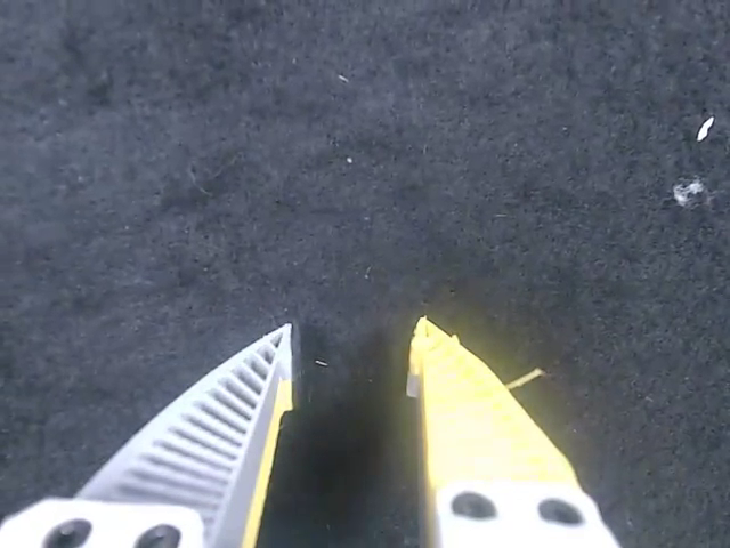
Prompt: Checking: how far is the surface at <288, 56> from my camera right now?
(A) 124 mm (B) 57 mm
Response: (A)

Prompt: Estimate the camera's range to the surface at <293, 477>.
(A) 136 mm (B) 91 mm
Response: (A)

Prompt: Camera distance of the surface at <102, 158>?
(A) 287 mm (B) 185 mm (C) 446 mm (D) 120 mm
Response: (D)

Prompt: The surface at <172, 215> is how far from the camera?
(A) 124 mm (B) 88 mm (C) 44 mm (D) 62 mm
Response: (A)

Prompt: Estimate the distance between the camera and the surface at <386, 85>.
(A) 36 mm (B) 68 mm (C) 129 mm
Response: (C)

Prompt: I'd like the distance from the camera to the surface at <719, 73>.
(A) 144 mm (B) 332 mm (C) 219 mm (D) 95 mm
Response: (A)

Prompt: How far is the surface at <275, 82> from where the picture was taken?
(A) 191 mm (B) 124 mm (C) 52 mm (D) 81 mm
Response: (B)

